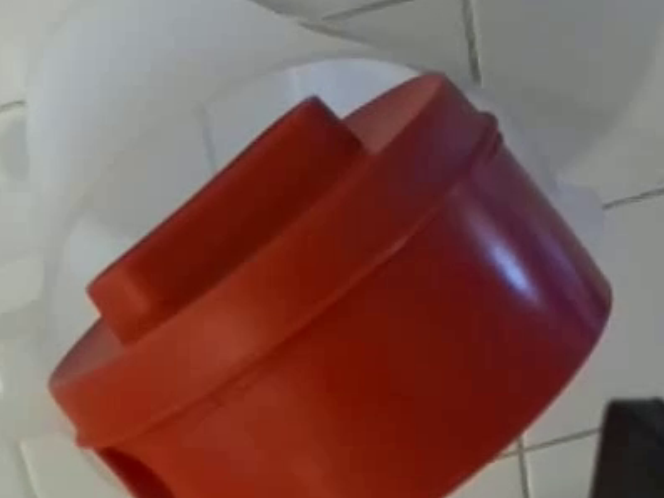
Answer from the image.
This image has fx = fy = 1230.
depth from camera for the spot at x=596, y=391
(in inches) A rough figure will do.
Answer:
About 24 inches.
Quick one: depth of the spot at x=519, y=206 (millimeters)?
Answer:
About 270 millimeters.
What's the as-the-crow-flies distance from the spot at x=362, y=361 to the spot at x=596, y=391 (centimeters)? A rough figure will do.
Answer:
About 38 centimeters.
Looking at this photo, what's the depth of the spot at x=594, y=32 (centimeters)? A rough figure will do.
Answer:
About 54 centimeters.
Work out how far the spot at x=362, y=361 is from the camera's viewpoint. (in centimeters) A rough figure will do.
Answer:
About 25 centimeters.
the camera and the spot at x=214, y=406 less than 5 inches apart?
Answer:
No.
